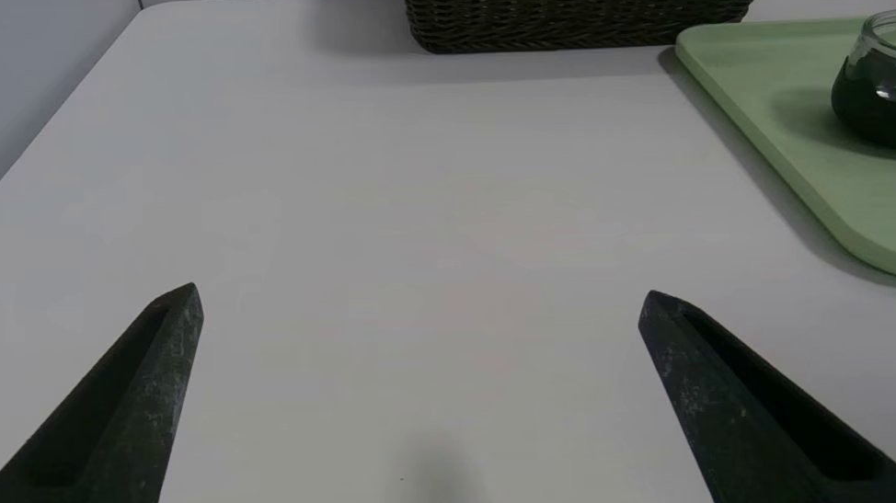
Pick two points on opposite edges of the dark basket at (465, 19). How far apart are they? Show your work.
Real size ~ 23.0 cm
Opposite edges: (409, 21), (736, 21)
Size in the image = 736 - 409 = 327 px
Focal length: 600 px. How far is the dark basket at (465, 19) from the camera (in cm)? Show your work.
Depth = focal length * real size / size in the image = 600 * 23.0 / 327 = 42.2 cm
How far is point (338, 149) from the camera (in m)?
0.345
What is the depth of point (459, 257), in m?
0.270
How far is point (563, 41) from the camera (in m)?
0.425
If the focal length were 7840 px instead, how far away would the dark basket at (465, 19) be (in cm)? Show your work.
Depth = focal length * real size / size in the image = 7840 * 23.0 / 327 = 551.4 cm
